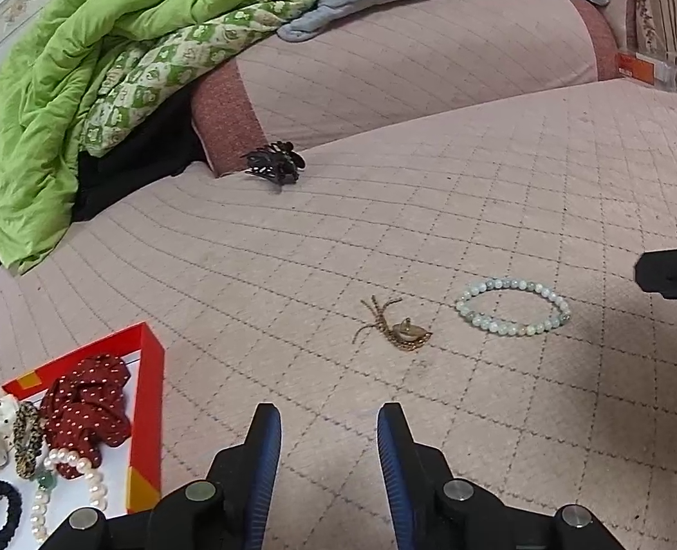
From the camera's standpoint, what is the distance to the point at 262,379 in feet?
0.77

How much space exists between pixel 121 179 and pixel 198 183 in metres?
0.15

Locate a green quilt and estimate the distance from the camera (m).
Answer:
(89, 75), 0.526 m

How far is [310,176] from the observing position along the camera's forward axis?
455 millimetres

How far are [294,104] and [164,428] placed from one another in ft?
1.59

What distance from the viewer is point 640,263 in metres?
0.15

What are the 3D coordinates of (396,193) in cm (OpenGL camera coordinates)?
(5.5, 7.8, -37.1)

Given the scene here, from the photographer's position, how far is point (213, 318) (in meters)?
0.29

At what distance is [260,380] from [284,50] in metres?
0.51

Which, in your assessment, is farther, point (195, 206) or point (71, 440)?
point (195, 206)

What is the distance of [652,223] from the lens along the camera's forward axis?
249mm

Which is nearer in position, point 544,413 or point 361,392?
point 544,413

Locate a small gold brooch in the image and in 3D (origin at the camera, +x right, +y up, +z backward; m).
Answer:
[401,326], at (0.038, -0.031, -0.235)

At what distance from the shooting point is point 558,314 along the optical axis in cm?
21.3

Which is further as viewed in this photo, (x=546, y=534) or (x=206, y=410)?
(x=206, y=410)

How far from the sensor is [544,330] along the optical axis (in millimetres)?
207

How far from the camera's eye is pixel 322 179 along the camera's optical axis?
44.1cm

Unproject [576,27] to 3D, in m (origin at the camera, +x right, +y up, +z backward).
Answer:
(0.436, 0.469, -0.528)

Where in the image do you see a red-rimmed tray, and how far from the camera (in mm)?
[150,390], 225 mm

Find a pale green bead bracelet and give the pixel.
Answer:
(512,307)

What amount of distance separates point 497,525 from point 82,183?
2.397 ft
